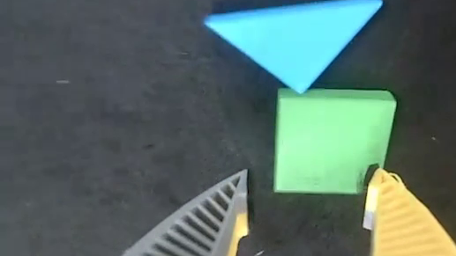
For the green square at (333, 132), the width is 35 mm.
